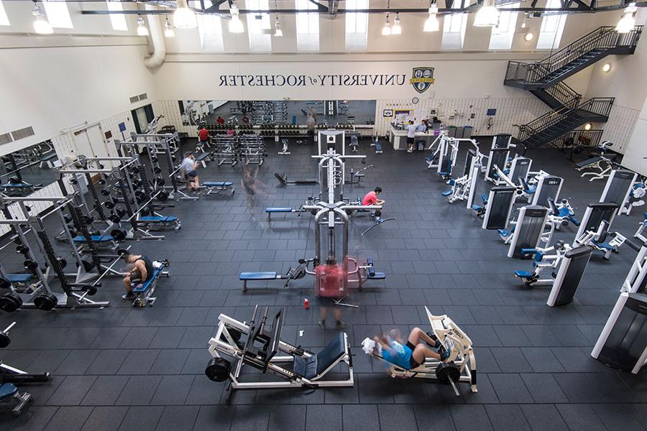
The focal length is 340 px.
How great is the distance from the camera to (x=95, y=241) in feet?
27.0

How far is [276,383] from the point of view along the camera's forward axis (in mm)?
4887

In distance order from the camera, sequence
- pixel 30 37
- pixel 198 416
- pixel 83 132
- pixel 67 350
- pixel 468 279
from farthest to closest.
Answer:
pixel 83 132, pixel 30 37, pixel 468 279, pixel 67 350, pixel 198 416

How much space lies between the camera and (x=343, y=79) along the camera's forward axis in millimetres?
15562

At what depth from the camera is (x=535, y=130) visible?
15.4 metres

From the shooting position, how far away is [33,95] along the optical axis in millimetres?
9438

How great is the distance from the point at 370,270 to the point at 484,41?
511 inches

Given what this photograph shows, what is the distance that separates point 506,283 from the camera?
692cm

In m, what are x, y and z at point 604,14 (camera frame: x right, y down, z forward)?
(11.49, -8.20, 13.92)

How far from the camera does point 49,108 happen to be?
9.98 meters

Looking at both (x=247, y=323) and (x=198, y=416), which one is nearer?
(x=198, y=416)

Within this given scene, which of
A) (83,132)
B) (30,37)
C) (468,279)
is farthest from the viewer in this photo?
(83,132)

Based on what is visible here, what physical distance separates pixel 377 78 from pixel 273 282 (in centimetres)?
1193

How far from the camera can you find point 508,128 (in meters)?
16.4

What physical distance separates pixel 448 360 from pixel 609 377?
7.92 ft

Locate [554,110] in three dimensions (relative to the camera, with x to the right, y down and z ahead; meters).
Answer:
(10.08, -4.56, 14.87)

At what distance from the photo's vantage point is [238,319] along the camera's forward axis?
610cm

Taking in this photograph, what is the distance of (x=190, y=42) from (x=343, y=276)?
1365cm

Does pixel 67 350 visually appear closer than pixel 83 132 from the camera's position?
Yes

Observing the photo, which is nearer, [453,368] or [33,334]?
[453,368]

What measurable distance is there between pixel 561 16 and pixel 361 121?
368 inches

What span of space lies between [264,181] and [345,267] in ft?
22.0

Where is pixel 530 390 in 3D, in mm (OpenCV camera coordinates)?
(2905, 2460, 4793)
